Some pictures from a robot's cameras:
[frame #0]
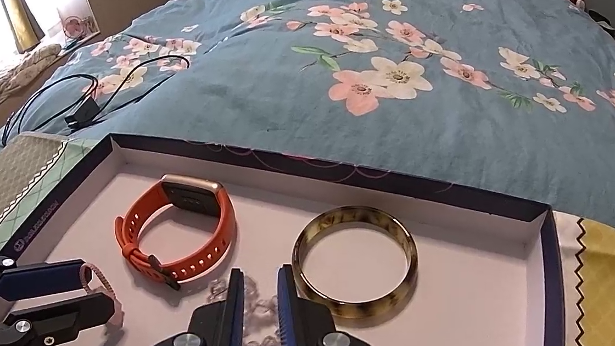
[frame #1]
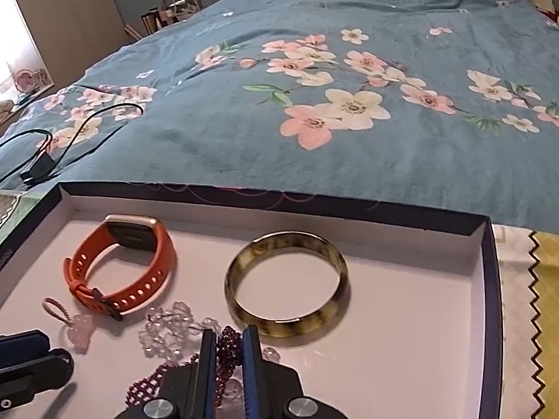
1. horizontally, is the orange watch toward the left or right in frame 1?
left
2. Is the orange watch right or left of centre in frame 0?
left
